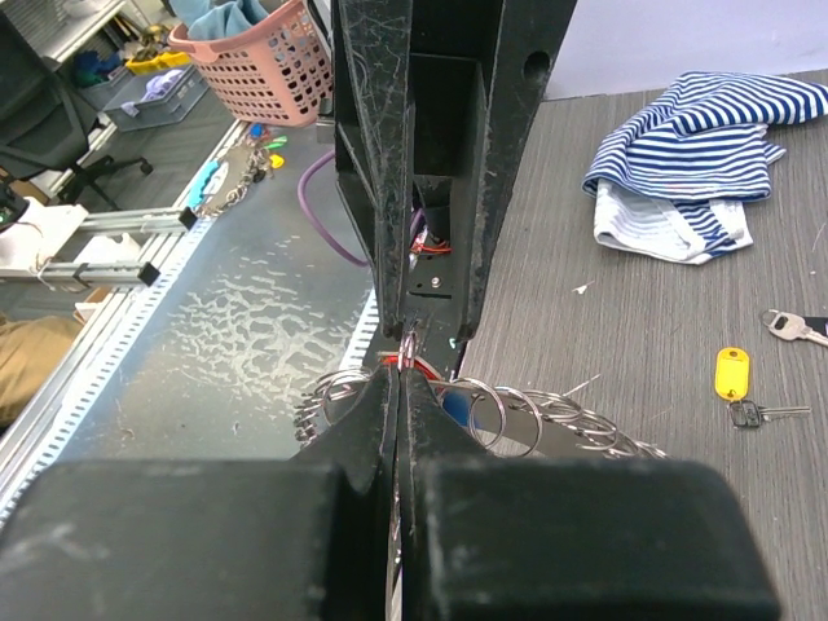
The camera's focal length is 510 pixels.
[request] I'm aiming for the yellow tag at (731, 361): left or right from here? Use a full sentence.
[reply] With the gripper as reference, the yellow tag at (731, 361) sits to the right.
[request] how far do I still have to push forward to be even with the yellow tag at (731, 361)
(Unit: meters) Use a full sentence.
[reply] Depth-wise, along the approach, the yellow tag at (731, 361) lies in front of the fingers by 0.15 meters.
